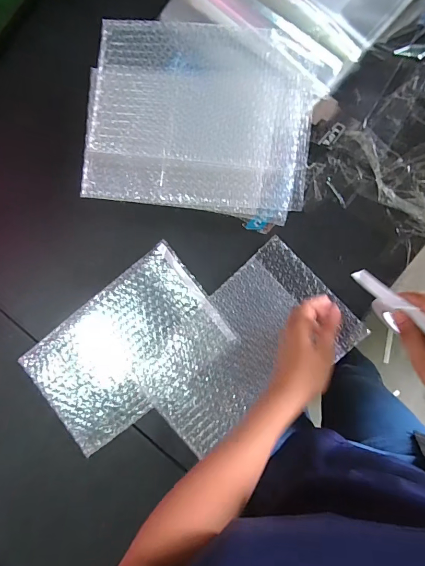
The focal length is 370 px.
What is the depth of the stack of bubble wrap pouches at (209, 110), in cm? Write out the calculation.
Edges: (86, 122), (308, 122)
Actual size: about 31.3 cm
Size in pixels = 308 - 86 = 222 px
Depth = focal length * actual size / size in pixels = 370 * 31.3 / 222 = 52.2 cm
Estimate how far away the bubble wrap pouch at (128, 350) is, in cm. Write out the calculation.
Edges: (61, 421), (209, 302)
Actual size: about 28.5 cm
Size in pixels = sqrt((209 - 61)^2 + (421 - 302)^2) = 190 px
Depth = focal length * actual size / size in pixels = 370 * 28.5 / 190 = 55.5 cm
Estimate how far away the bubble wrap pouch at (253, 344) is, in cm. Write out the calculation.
Edges: (165, 418), (324, 283)
Actual size: about 29.6 cm
Size in pixels = sqrt((324 - 165)^2 + (418 - 283)^2) = 209 px
Depth = focal length * actual size / size in pixels = 370 * 29.6 / 209 = 52.4 cm
